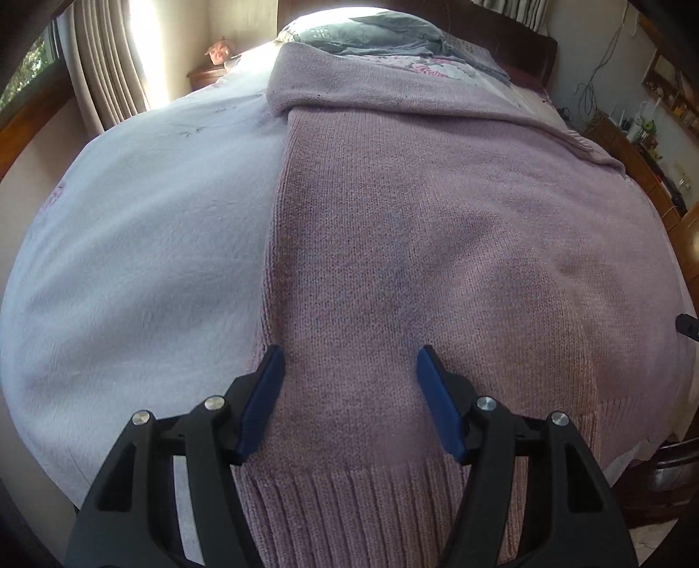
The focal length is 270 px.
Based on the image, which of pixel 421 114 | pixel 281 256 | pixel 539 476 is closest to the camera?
pixel 539 476

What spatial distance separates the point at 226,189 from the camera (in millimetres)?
160

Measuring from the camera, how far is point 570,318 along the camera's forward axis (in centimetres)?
10.9

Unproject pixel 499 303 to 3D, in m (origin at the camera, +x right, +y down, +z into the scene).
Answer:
(0.073, 0.008, 0.119)

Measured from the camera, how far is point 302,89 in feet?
0.686

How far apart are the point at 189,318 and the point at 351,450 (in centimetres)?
10.4

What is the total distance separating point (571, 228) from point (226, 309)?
24.0cm

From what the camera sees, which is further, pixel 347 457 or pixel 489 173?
pixel 489 173

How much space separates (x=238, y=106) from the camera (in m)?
0.294

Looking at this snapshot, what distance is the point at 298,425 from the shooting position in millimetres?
97

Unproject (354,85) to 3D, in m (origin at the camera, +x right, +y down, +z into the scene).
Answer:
(0.004, -0.207, 0.219)

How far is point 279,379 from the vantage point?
101mm

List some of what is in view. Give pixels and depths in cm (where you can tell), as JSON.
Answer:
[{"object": "mauve knit sweater", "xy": [437, 227], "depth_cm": 14.2}, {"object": "bright window", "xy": [148, 51]}]

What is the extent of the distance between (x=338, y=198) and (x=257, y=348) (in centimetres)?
9.2

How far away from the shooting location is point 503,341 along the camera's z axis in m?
0.111

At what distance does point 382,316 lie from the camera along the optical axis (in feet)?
0.397

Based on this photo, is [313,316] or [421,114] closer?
[313,316]

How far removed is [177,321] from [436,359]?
13.0 cm
